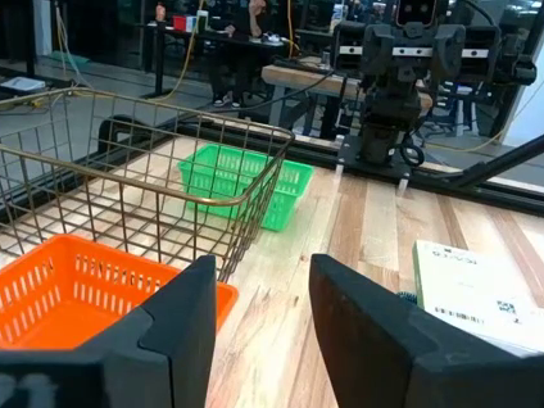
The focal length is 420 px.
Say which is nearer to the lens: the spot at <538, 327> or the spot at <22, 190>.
The spot at <538, 327>.

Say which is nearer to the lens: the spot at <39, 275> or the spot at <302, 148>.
The spot at <39, 275>.

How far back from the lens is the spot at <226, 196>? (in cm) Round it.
55 centimeters.

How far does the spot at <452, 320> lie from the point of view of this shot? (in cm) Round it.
33 centimeters.

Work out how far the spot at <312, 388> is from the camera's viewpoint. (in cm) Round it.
30 centimeters.

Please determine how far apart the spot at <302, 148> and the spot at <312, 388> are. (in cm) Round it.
55 centimeters.

